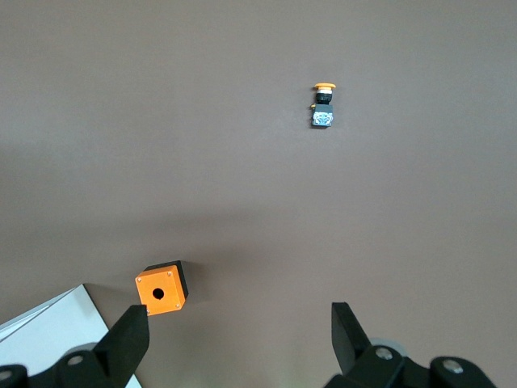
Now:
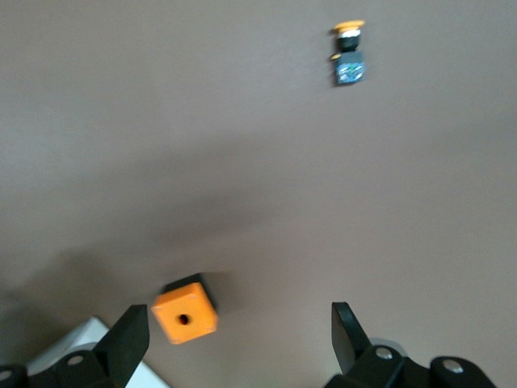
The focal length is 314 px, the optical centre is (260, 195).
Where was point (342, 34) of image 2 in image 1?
[320, 90]
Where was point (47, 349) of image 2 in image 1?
[33, 308]
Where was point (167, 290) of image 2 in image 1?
[150, 269]
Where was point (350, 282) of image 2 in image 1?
[305, 292]
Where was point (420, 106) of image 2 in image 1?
[375, 153]
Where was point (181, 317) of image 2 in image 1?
[156, 291]
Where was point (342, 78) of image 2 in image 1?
[316, 122]
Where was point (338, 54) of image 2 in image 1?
[315, 104]
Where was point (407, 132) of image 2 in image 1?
[363, 172]
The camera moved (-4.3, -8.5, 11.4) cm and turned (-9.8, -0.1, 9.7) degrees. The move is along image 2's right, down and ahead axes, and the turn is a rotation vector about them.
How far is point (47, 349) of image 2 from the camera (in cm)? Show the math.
Same point in image 1: (33, 308)
Lens distortion: small
Without the rotation = (33, 308) rotated by (9.8, 0.1, -9.7) degrees = (63, 284)
Parallax in y = 284 - 349 = -65 px
Pixels from centre = 284 - 195 = 89 px
Depth = (focal length × move down - pixels from centre × move ahead) / parallax = (314 × (-8.5) - 89 × 11.4) / (-65) = (-2669 - 1014.6) / (-65) = -3683.6 / (-65) = 56.7 cm
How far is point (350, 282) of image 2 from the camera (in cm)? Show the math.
Same point in image 1: (305, 292)
Lens distortion: small
Without the rotation = (305, 292) rotated by (9.8, 0.1, -9.7) degrees = (315, 227)
Parallax in y = 227 - 282 = -55 px
Pixels from centre = 227 - 195 = 32 px
Depth = (focal length × move down - pixels from centre × move ahead) / parallax = (314 × (-8.5) - 32 × 11.4) / (-55) = (-2669 - 364.8) / (-55) = -3033.8 / (-55) = 55.2 cm
